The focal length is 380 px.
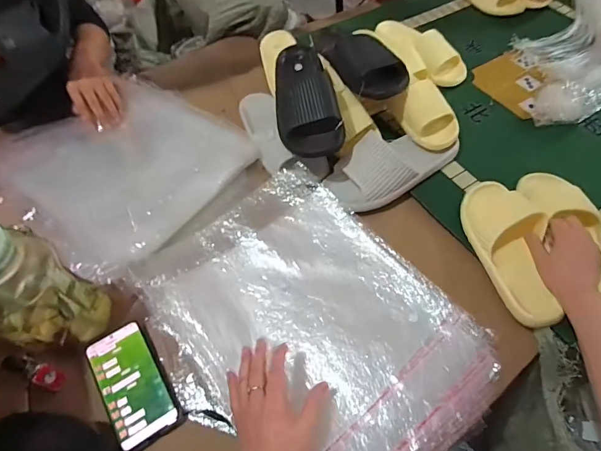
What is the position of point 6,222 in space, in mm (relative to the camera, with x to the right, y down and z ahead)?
(-464, -1, 681)

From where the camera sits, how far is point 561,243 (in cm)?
48.8

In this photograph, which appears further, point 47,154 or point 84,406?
point 47,154

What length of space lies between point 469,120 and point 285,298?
0.551m

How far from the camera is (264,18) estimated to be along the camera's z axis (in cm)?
96.4

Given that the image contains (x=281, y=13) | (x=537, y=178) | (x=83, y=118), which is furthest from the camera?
(x=281, y=13)

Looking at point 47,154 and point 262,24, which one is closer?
point 47,154

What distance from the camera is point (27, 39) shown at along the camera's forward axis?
2.453 feet

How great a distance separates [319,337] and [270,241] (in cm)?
17.9

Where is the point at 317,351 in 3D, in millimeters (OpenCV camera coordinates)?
(26, 174, 508)

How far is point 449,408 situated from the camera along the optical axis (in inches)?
17.48

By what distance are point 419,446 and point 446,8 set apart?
107.5cm

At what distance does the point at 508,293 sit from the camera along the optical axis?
510mm

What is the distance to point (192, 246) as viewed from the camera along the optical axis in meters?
0.616

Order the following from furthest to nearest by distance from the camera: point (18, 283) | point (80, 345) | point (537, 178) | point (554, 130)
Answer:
point (554, 130) → point (537, 178) → point (80, 345) → point (18, 283)

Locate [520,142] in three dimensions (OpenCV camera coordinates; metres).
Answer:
(0.463, -0.173, 0.751)

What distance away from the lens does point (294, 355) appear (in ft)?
1.665

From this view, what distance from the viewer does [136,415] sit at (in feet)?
1.608

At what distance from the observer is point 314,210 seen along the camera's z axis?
0.635 metres

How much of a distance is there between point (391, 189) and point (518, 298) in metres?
0.262

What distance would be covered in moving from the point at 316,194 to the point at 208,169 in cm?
19.1

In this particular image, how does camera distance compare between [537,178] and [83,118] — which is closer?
[537,178]

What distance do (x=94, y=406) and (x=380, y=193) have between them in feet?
1.666
